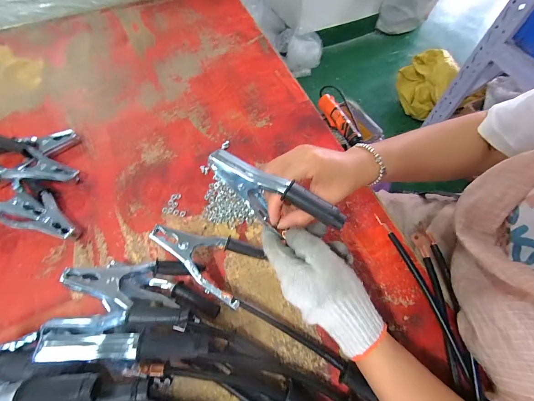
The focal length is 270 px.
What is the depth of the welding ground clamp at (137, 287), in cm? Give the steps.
Edges: (64, 285), (202, 295)
Real size ≈ 16.2 cm
Apparent size = √((202 − 64)² + (295 − 285)²) = 138 px
Depth = focal length × real size / apparent size = 270 × 16.2 / 138 = 31.7 cm
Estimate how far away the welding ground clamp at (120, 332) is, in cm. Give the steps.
Edges: (37, 340), (208, 338)
Real size ≈ 16.0 cm
Apparent size = √((208 − 37)² + (340 − 338)²) = 171 px
Depth = focal length × real size / apparent size = 270 × 16.0 / 171 = 25.3 cm
